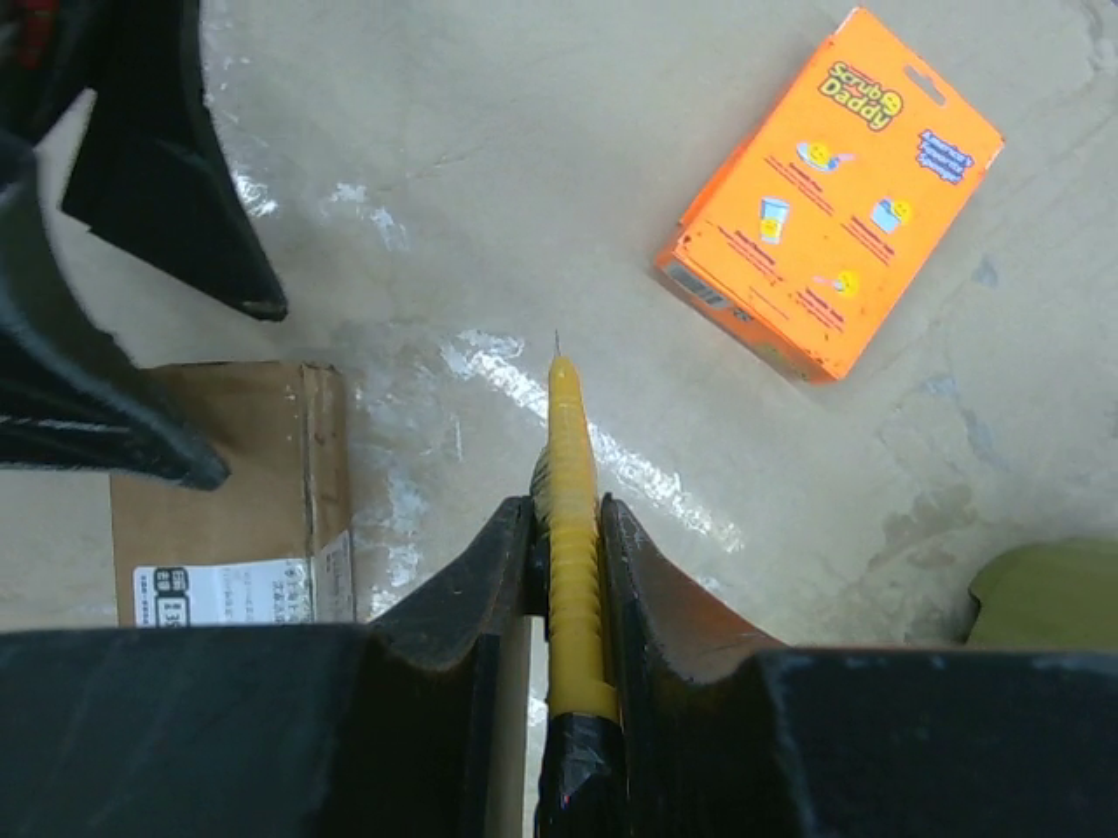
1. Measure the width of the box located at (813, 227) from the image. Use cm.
10.4
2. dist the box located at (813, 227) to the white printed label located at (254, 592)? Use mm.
288
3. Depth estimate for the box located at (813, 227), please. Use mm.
323
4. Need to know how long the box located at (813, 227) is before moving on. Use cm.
15.9
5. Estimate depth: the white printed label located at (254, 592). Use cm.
25.4
